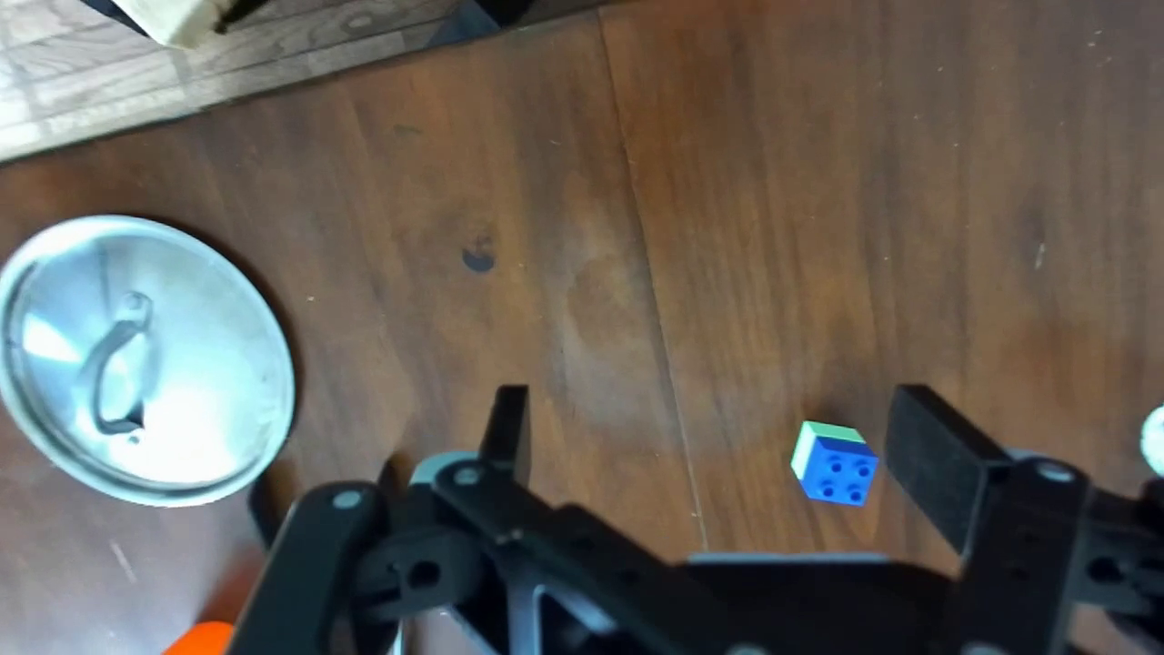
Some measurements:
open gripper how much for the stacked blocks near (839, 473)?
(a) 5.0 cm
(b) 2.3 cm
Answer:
a
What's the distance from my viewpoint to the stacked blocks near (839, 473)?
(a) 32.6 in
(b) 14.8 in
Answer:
b
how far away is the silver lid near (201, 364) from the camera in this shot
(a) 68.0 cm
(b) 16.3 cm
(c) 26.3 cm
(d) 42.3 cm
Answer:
d
